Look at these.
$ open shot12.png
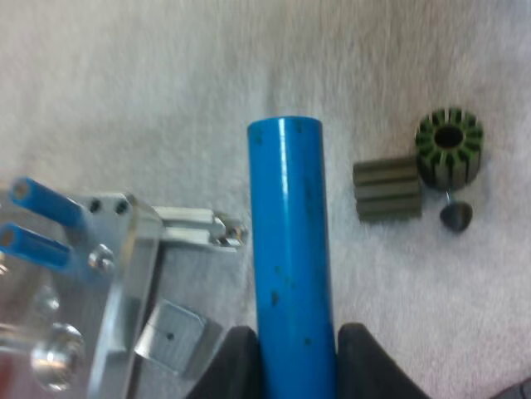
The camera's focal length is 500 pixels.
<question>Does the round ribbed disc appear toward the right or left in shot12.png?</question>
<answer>Right.</answer>
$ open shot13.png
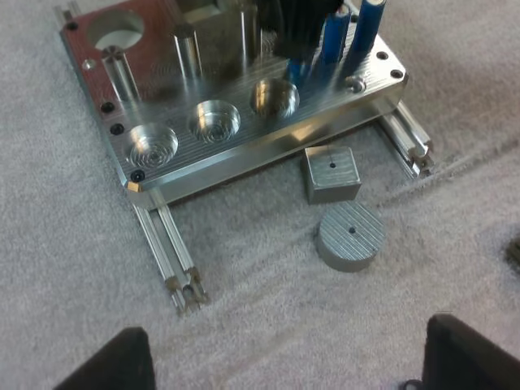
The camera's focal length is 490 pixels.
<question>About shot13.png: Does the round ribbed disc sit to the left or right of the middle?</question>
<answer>Right.</answer>
